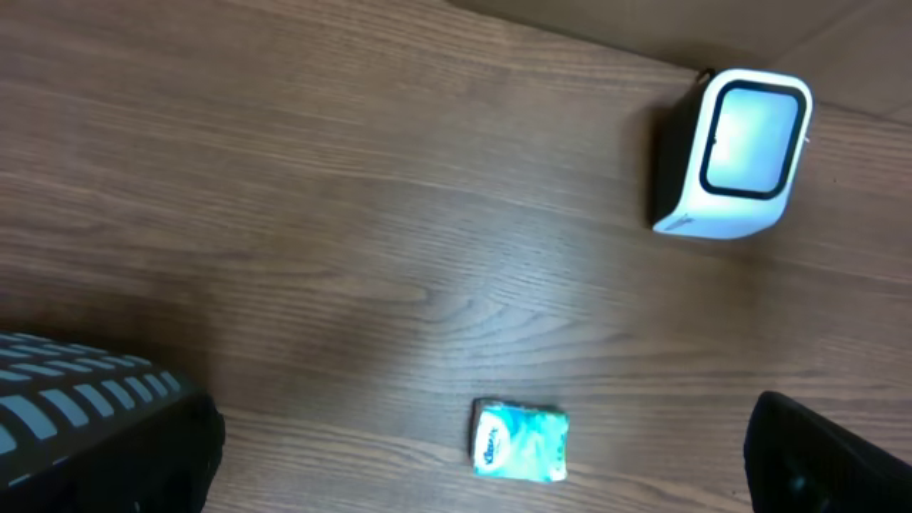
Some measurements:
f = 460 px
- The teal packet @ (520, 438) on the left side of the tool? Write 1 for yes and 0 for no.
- 0
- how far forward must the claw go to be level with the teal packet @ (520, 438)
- The teal packet @ (520, 438) is 19.3 centimetres ahead.
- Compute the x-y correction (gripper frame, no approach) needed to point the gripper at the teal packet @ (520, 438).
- The gripper should go 4.9 centimetres to the right and 21.5 centimetres down.
